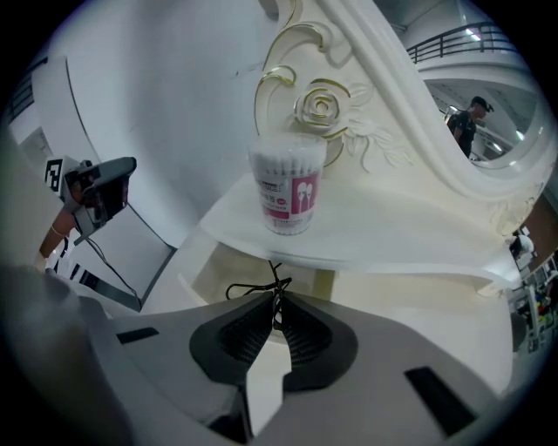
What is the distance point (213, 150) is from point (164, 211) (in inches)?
20.49

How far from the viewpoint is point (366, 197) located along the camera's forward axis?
159 mm

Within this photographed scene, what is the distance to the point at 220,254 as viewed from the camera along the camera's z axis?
0.155 metres

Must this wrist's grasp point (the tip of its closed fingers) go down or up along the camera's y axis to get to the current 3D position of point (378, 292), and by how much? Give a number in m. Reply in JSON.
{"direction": "down", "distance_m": 0.052}

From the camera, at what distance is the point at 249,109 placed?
6.40 inches

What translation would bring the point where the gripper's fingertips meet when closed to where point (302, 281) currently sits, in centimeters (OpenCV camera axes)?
(3.8, 2.6, 6.6)

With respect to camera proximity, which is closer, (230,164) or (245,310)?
(245,310)

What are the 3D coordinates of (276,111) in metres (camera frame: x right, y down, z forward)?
(-0.004, -0.137, 0.131)

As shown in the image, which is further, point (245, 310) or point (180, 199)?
point (180, 199)

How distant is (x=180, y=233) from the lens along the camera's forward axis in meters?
0.659

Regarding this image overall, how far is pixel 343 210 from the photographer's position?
14.3cm

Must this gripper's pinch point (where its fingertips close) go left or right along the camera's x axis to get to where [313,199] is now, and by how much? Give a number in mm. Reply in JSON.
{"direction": "right", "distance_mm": 34}

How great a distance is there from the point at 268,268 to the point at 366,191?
0.182 m

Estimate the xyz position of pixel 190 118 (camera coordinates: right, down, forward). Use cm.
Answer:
(-17.8, -21.1, 18.8)

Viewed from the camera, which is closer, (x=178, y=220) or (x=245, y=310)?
(x=245, y=310)

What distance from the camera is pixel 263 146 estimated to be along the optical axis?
0.077 m

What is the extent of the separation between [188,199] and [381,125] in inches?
20.09

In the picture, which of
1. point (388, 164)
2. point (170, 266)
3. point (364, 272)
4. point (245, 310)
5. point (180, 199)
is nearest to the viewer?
point (245, 310)

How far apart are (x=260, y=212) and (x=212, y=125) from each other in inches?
8.08

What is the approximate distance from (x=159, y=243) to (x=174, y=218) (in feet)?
2.567

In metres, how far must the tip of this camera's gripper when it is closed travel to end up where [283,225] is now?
0.054

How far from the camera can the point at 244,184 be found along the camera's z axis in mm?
193

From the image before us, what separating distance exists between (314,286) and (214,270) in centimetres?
13.1

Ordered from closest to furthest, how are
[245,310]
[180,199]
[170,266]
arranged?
[245,310], [170,266], [180,199]

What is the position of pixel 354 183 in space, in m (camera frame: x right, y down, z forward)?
(0.108, -0.060, 0.172)

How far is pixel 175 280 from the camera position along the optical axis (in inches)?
7.56

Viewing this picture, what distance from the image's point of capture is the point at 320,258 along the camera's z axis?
108mm
